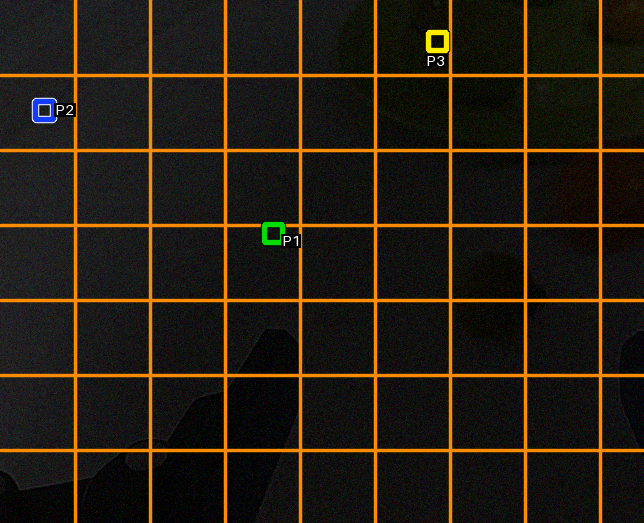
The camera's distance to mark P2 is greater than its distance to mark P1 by 14.5 cm.
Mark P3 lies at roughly 25.3 cm from the camera.
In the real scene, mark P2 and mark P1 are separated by 25.7 cm, point to point.
